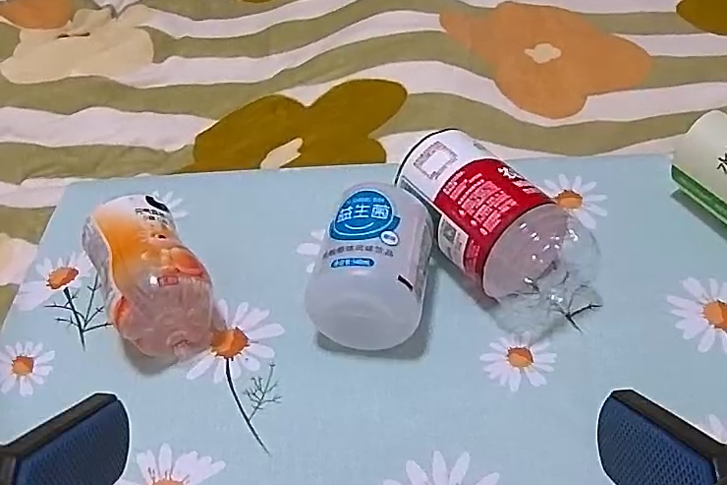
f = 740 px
To place the red-label cup @ column 496, row 230 at the blue label @ column 364, row 216, the robot would have to move it horizontally to the left in the image.
If the red-label cup @ column 496, row 230 were picked up and set down at the orange cup @ column 152, row 274, it would have traveled across the image to the left.
